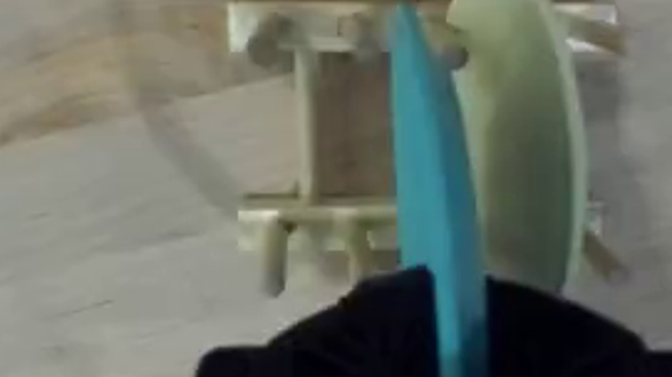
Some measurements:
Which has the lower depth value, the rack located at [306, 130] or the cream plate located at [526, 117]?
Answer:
The cream plate
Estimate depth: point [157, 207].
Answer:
322 mm
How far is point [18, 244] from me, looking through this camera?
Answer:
324 mm
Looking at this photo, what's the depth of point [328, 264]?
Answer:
328 mm
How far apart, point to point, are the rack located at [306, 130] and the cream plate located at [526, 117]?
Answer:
102 mm
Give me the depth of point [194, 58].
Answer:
310 mm
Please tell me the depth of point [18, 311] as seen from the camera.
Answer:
330 mm
